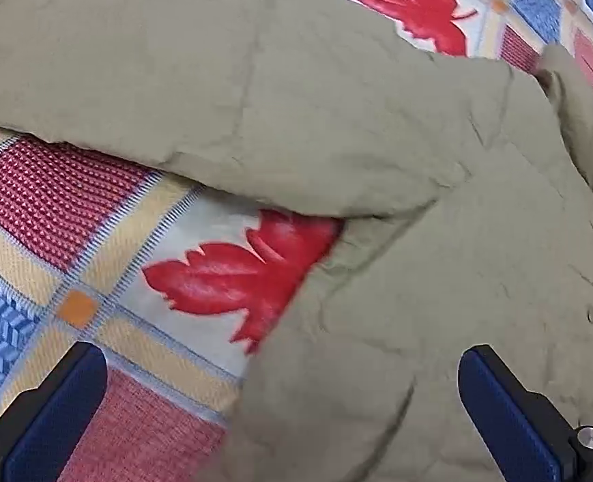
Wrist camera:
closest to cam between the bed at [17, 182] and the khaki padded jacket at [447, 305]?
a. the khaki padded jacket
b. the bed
b
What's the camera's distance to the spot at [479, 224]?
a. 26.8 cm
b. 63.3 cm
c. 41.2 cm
a
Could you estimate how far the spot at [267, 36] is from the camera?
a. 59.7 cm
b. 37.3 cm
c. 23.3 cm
c
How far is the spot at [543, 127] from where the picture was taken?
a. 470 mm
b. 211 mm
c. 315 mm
c
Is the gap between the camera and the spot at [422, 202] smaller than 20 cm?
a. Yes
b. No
b
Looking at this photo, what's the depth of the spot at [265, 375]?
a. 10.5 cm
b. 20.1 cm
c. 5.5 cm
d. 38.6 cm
b
